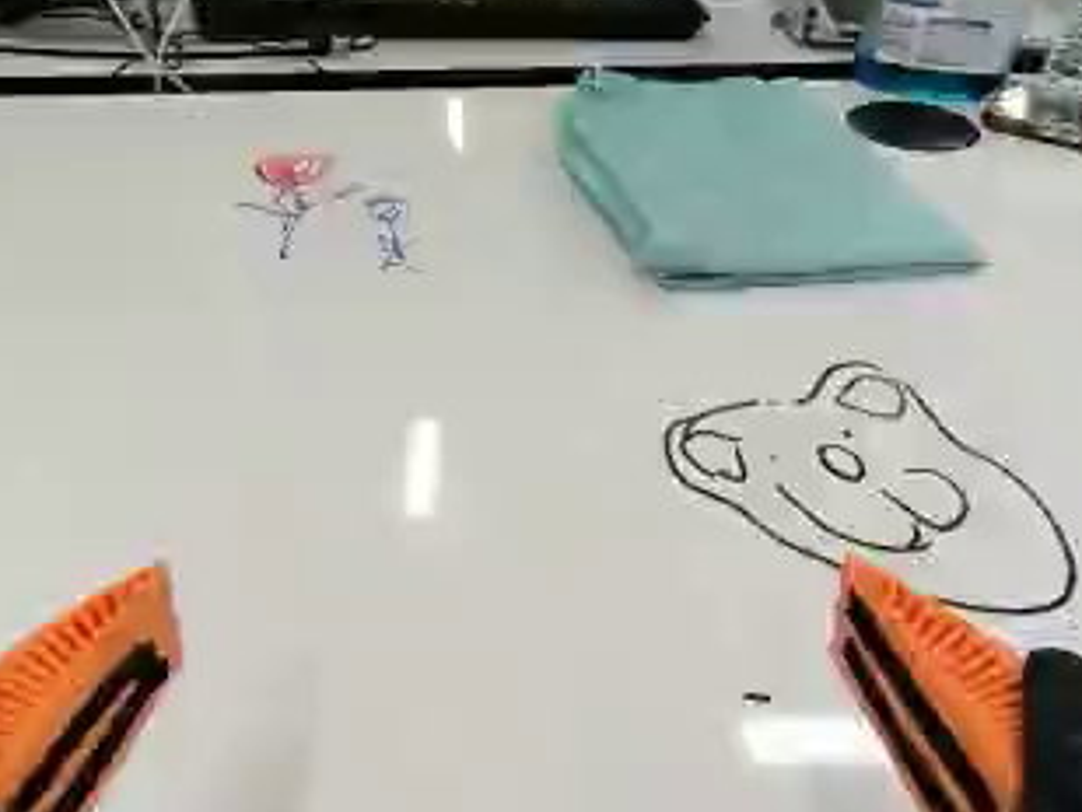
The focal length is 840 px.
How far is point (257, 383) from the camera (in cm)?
38.0
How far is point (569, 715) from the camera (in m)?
0.253
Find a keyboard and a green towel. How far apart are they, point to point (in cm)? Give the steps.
Keyboard: at (288, 5), depth ≈ 71.9 cm
Green towel: at (730, 180), depth ≈ 50.1 cm
Difference across the image ≈ 38.0 cm
Depth difference = 71.9 - 50.1 = 21.8 cm
Distance = √(difference across the image² + depth difference²) = √(38.0² + 21.8²) = 43.8 cm
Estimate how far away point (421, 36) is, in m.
0.741
